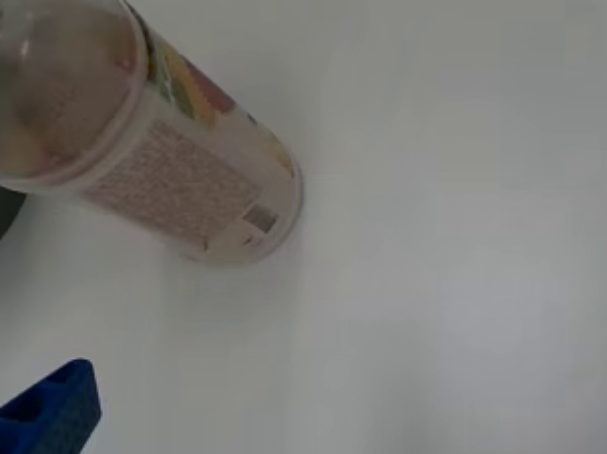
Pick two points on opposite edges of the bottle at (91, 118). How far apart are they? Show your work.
True span ~ 6.0 cm
Opposite edges: (62, 195), (133, 9)
Span in pixels = sqrt((133 - 62)**2 + (195 - 9)**2) = 199 px
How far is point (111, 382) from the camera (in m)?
0.360
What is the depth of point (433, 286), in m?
0.341
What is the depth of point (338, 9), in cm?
39.2
